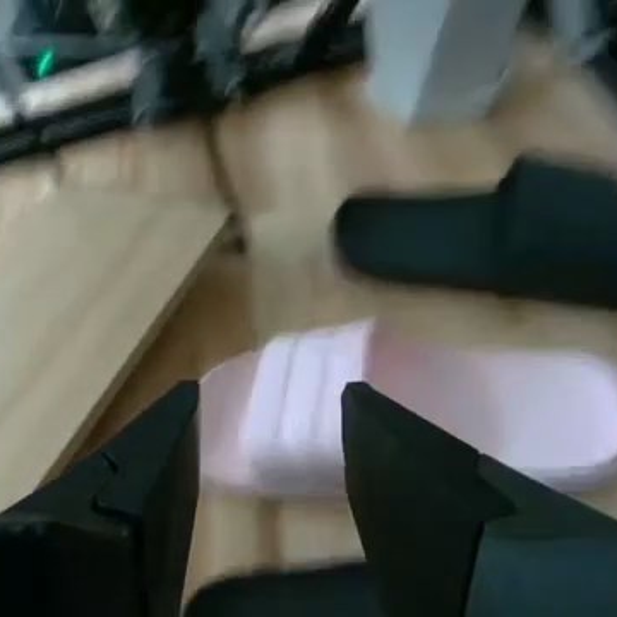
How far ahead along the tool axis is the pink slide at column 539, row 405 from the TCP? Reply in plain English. The along-axis distance from the fingertips to the pink slide at column 539, row 405 works out to 18.7 cm.
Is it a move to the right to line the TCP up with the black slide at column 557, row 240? Yep
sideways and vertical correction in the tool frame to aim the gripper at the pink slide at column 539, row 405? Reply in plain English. To center the pink slide at column 539, row 405 on the tool axis, the gripper moves 16.9 cm right and 10.4 cm down.
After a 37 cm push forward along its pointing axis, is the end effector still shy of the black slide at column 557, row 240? Nope
